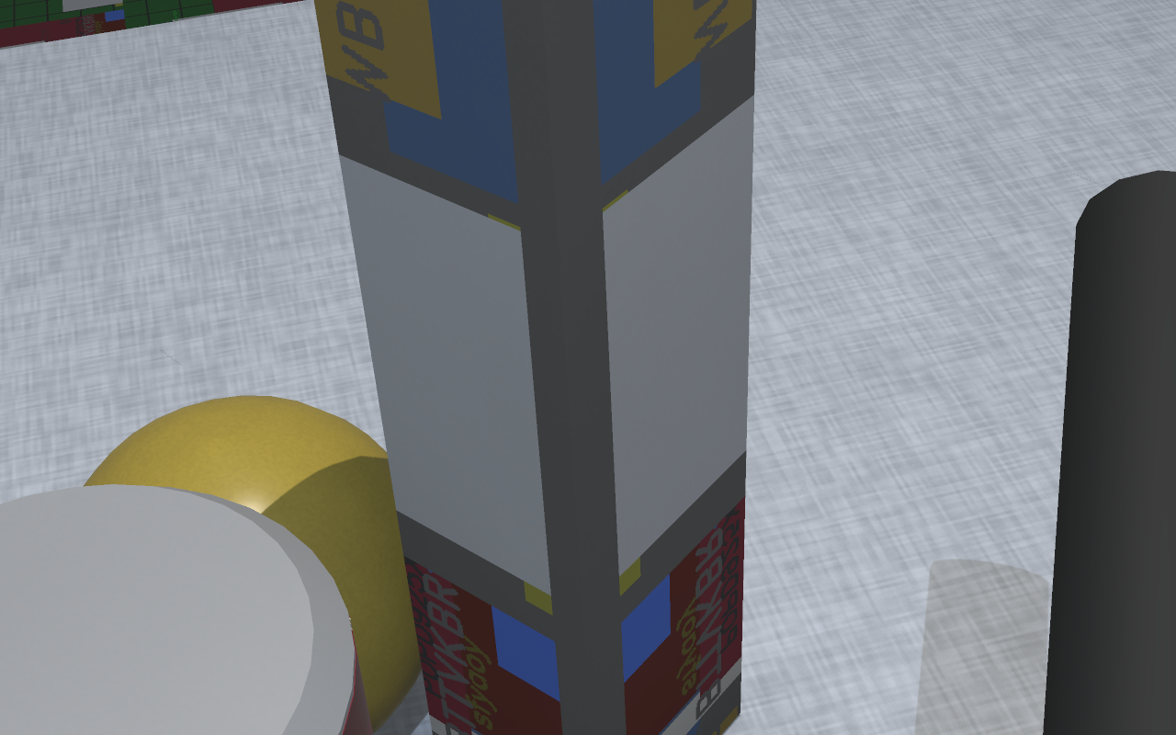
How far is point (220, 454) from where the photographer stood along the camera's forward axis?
0.289 metres

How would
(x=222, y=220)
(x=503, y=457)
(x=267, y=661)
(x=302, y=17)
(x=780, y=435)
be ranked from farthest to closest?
1. (x=302, y=17)
2. (x=222, y=220)
3. (x=780, y=435)
4. (x=503, y=457)
5. (x=267, y=661)

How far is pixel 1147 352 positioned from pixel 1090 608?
0.034 m

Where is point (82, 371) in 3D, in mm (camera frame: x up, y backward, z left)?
(-1, -420, 125)

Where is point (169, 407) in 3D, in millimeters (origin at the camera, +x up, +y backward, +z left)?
(-10, -408, 101)

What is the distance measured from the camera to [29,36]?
1848 mm

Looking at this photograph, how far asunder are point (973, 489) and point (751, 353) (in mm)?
67

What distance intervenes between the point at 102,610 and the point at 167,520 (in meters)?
0.015

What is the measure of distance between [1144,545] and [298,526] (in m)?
0.152

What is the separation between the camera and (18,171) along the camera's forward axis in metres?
0.492

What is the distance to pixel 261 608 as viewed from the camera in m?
0.192

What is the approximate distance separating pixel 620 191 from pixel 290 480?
0.096 meters

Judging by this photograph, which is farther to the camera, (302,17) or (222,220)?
(302,17)

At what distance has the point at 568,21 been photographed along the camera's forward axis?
0.198 meters

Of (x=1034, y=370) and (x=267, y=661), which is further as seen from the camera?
(x=1034, y=370)

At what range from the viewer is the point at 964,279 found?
17.06 inches

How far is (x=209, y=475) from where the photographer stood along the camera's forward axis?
0.286 metres

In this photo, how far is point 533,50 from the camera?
0.198m

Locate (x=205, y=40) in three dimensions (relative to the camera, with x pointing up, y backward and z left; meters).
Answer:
(0.106, -0.548, 0.124)

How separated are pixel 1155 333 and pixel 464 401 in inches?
3.90

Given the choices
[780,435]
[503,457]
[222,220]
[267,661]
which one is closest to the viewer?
[267,661]

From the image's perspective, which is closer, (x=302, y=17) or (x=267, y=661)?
(x=267, y=661)

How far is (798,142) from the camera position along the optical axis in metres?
0.486
